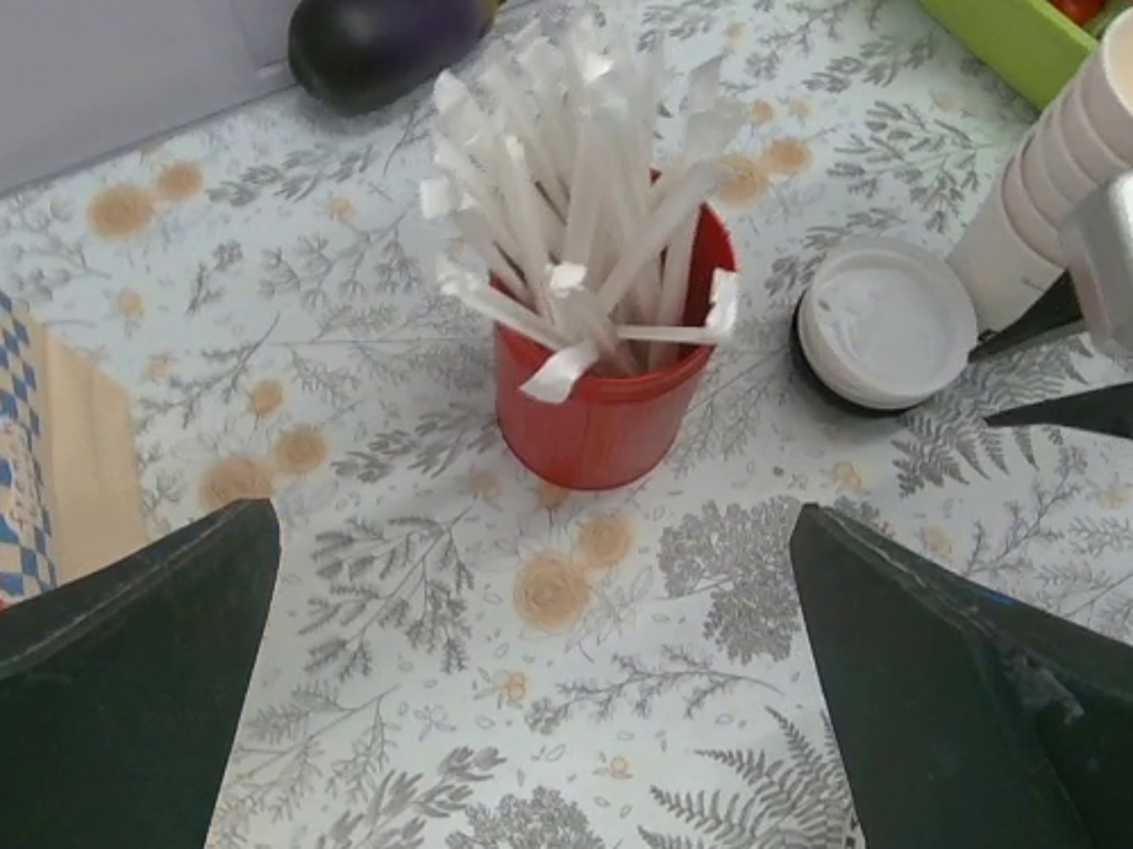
(1) To stop the red cup from being pushed sideways into the white lid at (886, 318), which side of the red cup should a stopper go on, left or right, as the camera sees it?
Solution: right
(2) From the camera's spot, on which side of the red cup should I tell someone to look for the white lid, left or right?
Solution: right
